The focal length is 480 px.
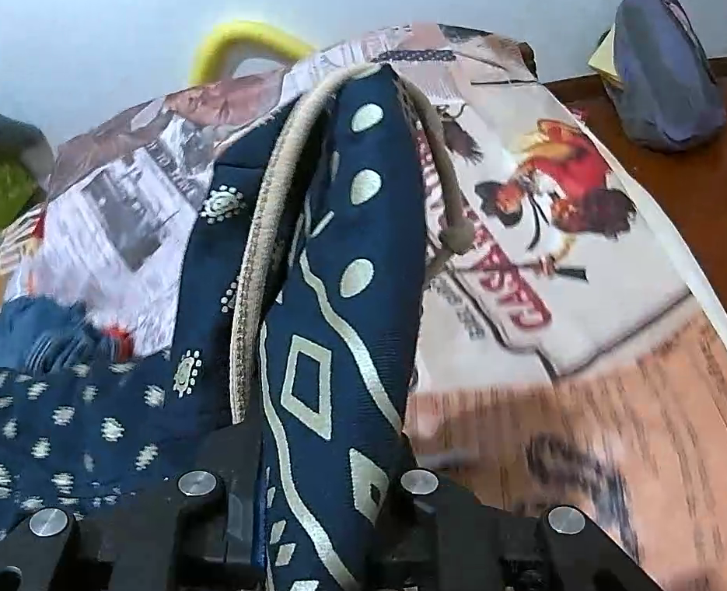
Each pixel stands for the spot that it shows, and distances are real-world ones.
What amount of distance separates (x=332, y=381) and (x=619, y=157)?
1309mm

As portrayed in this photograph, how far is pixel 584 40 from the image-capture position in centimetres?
121.0

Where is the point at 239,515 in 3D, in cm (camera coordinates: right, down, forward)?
(-2.0, 3.9, 7.6)

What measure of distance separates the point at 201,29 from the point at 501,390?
1360 mm

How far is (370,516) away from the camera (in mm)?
71

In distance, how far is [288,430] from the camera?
8.1 cm

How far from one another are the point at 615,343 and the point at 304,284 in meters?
0.303

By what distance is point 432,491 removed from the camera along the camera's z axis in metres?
0.083

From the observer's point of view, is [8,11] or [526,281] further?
[8,11]

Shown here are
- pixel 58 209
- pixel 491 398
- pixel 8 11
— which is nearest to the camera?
pixel 491 398

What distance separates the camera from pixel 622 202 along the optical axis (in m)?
0.408

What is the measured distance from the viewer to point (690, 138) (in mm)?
994

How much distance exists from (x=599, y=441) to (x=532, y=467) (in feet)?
0.150

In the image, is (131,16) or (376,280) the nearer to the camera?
(376,280)

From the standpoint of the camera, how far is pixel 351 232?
84 mm

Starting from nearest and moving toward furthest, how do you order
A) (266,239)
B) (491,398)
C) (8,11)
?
(266,239) < (491,398) < (8,11)

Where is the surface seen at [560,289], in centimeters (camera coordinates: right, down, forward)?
(16.3, -0.3, 37.0)

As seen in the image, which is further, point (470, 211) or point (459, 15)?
point (459, 15)

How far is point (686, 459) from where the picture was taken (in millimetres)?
224

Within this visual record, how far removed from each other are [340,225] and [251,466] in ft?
0.159

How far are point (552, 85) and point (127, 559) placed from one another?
1576mm

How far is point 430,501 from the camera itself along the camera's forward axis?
0.080 meters

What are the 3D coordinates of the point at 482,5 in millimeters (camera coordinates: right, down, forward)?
(367, -813, 1160)
